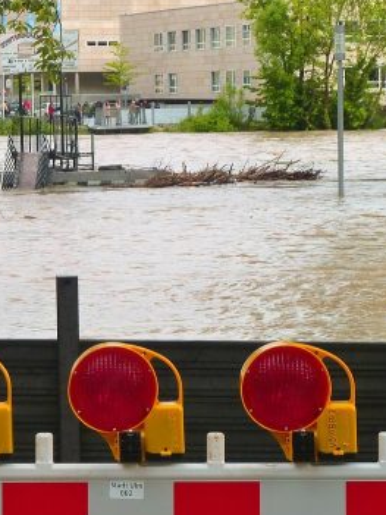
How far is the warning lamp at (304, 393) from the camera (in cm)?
358.4
